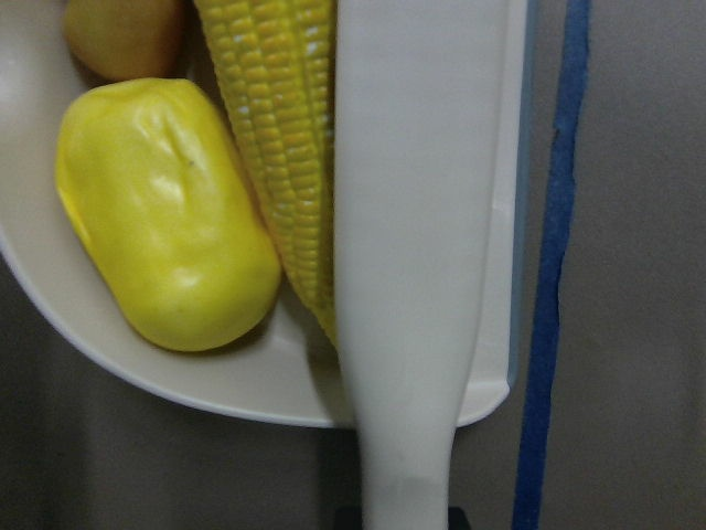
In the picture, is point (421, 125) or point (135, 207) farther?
point (135, 207)

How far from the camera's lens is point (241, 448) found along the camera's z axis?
22.7 centimetres

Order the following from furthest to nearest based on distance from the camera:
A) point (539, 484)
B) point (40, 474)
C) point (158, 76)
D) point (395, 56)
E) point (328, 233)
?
point (40, 474) > point (539, 484) > point (158, 76) > point (328, 233) > point (395, 56)

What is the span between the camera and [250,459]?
0.226 m

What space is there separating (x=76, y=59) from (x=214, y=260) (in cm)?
8.9

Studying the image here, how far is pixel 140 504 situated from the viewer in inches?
9.48

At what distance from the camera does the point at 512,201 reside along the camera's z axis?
194 mm

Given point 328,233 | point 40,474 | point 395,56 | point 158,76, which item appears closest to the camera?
point 395,56

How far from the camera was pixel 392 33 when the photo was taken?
11.6 centimetres

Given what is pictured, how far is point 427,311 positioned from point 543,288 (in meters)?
0.088

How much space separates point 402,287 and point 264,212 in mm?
56

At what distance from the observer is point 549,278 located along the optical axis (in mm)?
194

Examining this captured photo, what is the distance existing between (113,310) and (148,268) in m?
0.025

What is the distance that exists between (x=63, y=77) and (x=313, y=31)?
3.89 inches

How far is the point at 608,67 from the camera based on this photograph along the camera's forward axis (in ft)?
0.601

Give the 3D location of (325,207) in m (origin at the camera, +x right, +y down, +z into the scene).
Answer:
(-0.008, -0.016, 0.144)

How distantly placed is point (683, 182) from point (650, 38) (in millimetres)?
52

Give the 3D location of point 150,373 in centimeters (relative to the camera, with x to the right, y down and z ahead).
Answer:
(-6.4, 3.5, 16.0)

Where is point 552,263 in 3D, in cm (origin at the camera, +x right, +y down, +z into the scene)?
(7.5, 0.0, 19.3)

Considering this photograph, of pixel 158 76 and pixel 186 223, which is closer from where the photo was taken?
pixel 186 223

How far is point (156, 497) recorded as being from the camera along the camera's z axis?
239mm

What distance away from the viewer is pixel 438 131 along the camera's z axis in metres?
0.120

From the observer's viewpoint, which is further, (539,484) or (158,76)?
(539,484)
